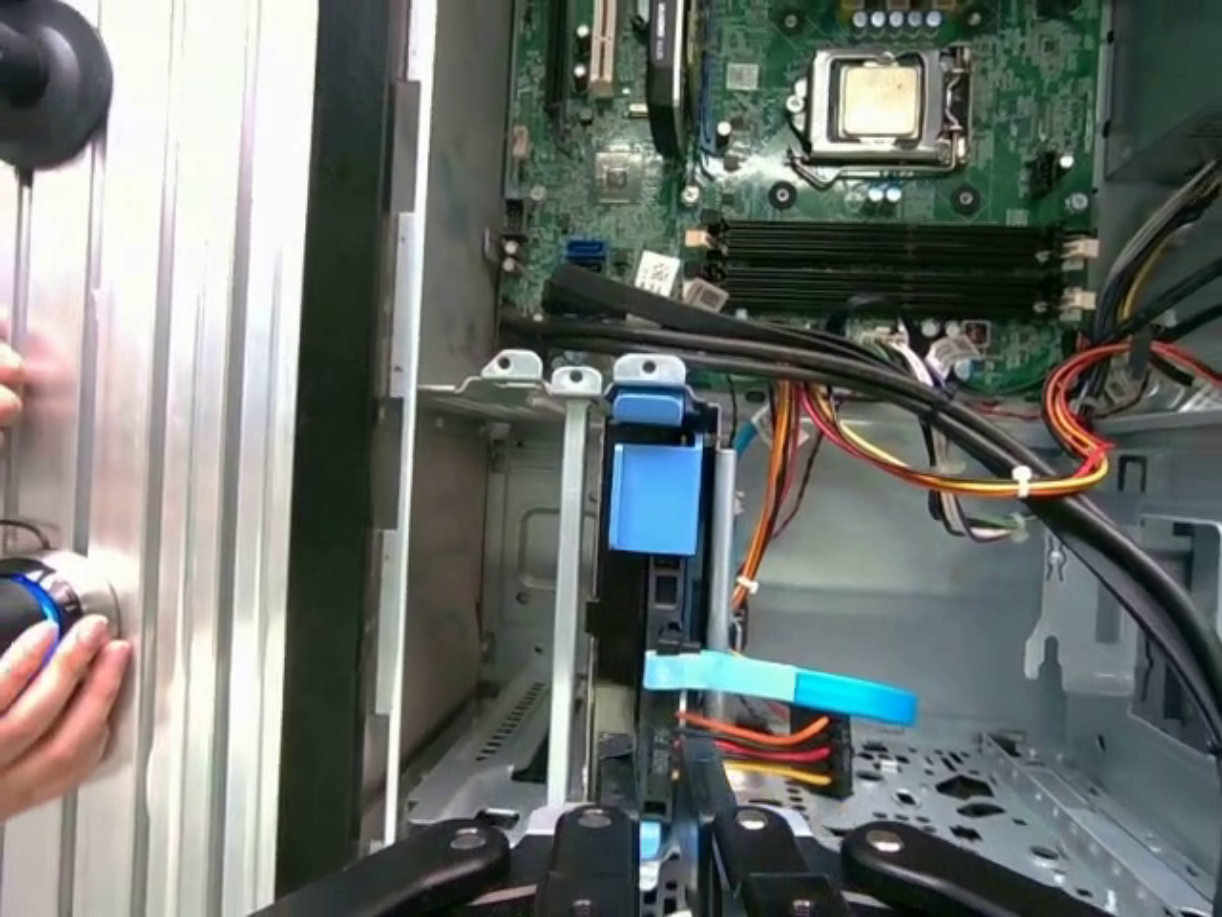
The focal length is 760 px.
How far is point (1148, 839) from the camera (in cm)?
24.6
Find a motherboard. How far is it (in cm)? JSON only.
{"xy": [860, 167], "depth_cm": 31.7}
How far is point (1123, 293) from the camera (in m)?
0.297
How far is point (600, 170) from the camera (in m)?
0.330
